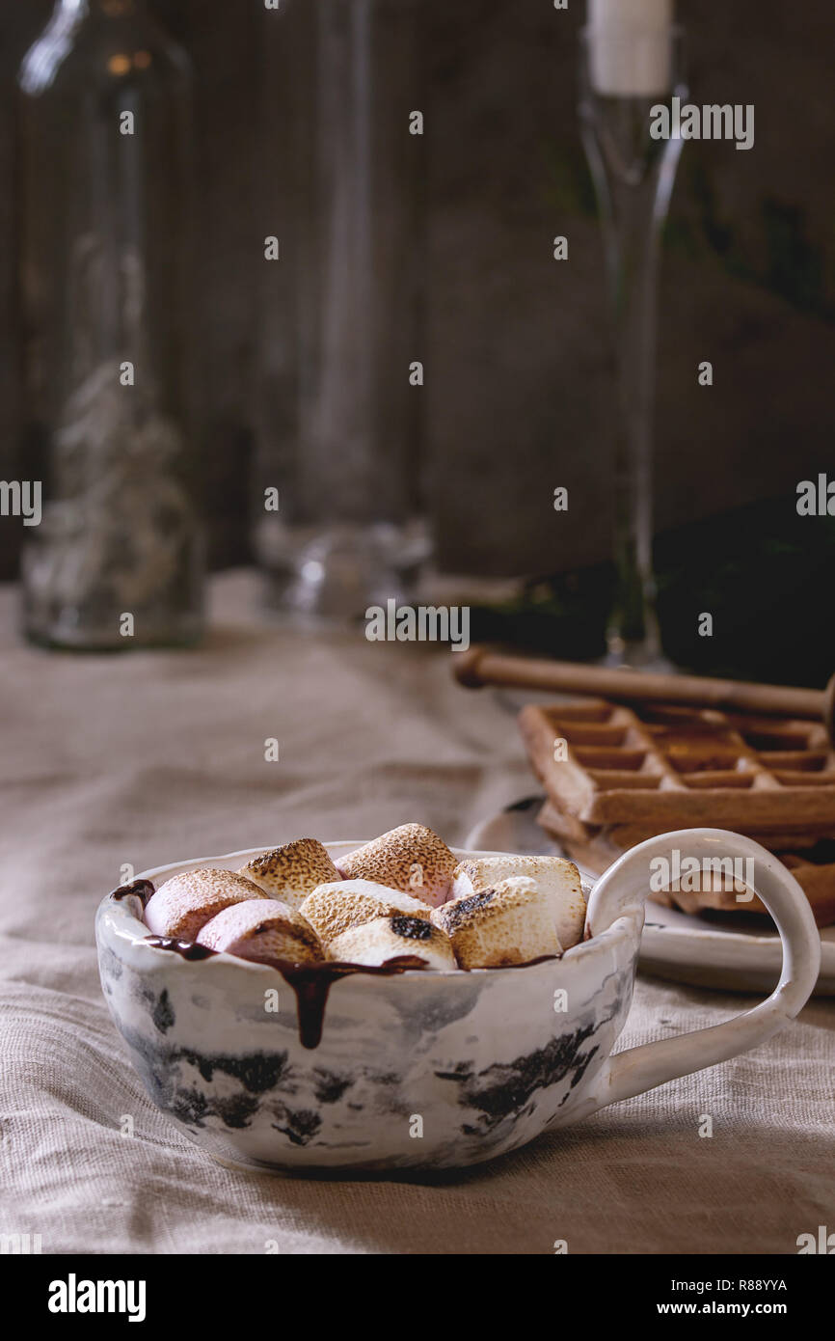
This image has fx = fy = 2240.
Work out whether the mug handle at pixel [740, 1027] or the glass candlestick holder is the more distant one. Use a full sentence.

Of the mug handle at pixel [740, 1027] and the glass candlestick holder, the one farther from the camera is the glass candlestick holder.

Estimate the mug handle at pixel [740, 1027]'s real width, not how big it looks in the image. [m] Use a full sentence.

From the image, the width of the mug handle at pixel [740, 1027] is estimated at 0.050 m.

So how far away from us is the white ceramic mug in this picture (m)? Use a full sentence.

The white ceramic mug appears at a camera distance of 0.450 m.

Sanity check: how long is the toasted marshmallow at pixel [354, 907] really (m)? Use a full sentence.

The true length of the toasted marshmallow at pixel [354, 907], not its pixel size, is 0.027 m.

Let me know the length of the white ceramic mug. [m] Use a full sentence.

End to end, the white ceramic mug spans about 0.140 m.

